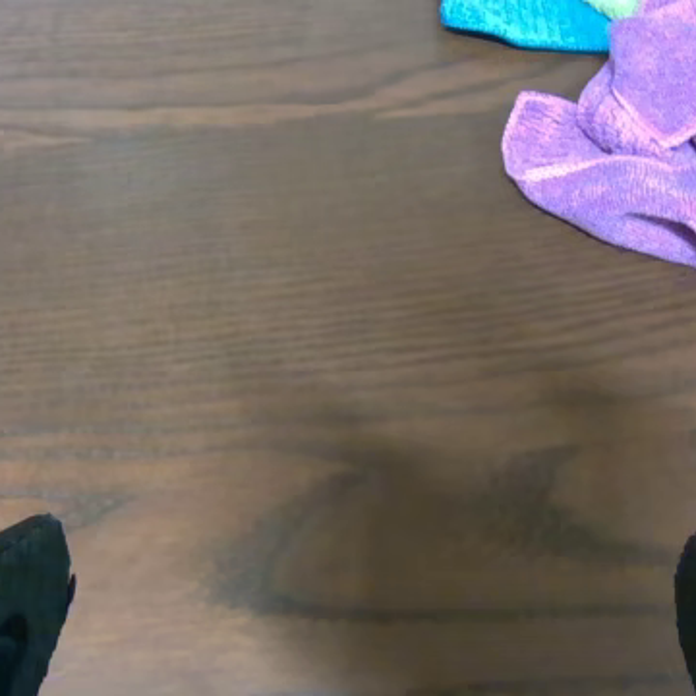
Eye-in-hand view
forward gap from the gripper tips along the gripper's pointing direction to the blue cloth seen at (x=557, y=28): 31.5 cm
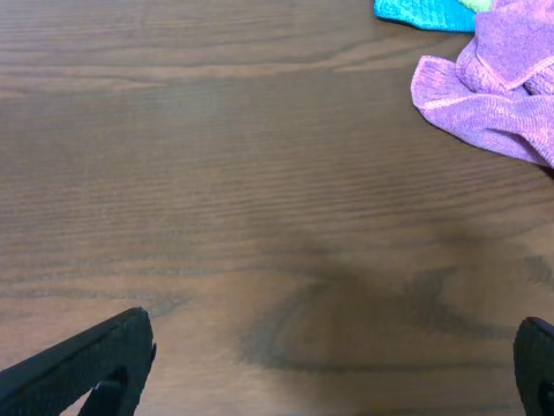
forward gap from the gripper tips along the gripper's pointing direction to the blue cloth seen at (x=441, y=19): 31.3 cm
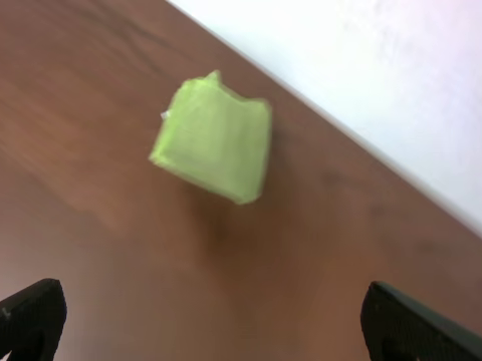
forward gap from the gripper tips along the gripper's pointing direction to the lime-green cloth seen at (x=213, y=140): 30.7 cm
